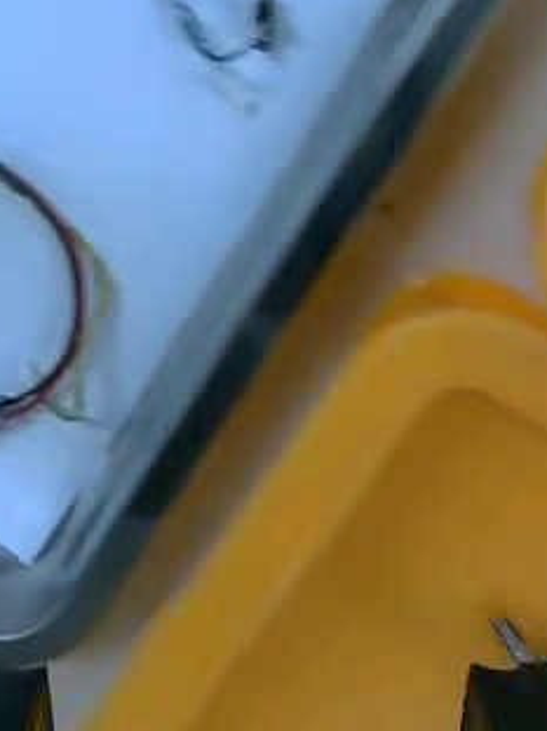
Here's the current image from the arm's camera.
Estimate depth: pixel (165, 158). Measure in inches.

roughly 9.0 inches

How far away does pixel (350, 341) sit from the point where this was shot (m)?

roughly 0.239 metres

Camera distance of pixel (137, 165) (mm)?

roughly 230 millimetres

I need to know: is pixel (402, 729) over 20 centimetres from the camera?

yes

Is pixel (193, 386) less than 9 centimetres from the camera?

no

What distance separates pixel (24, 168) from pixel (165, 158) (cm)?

roughly 3.8 centimetres

